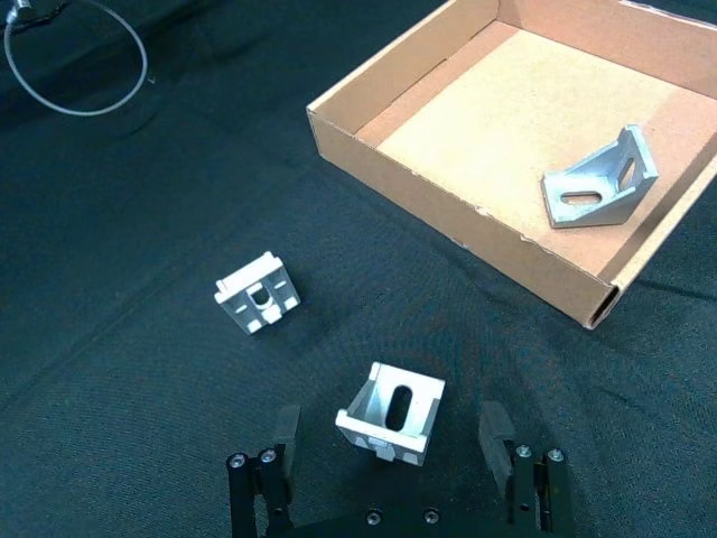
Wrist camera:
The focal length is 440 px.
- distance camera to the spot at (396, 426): 0.205 meters.
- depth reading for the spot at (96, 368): 0.240 meters.
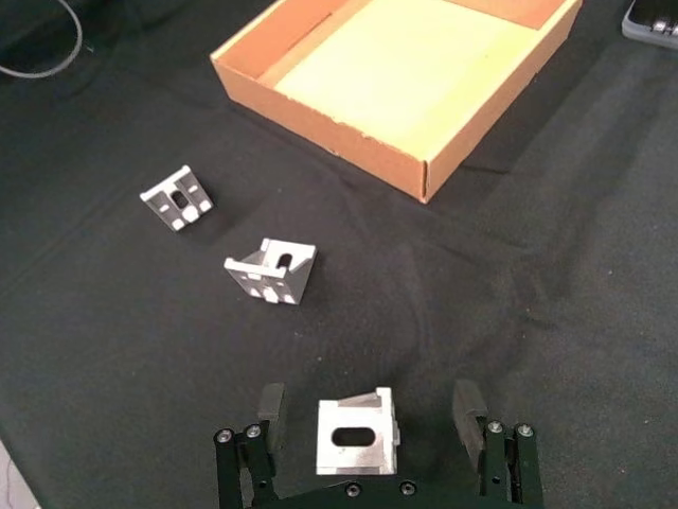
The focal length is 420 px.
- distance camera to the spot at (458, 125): 0.251 meters.
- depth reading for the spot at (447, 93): 0.322 meters.
